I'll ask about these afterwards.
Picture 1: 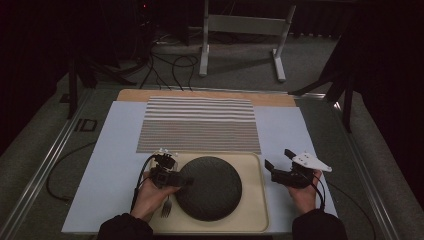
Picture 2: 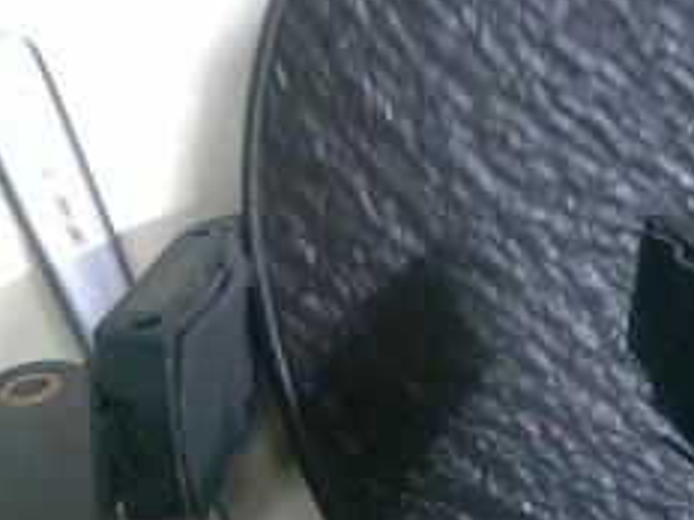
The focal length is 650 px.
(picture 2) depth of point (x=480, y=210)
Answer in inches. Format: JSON {"value_in": 4.6}
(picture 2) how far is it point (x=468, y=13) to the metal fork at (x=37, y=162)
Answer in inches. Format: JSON {"value_in": 3.2}
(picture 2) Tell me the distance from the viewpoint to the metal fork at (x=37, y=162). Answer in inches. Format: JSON {"value_in": 4.2}
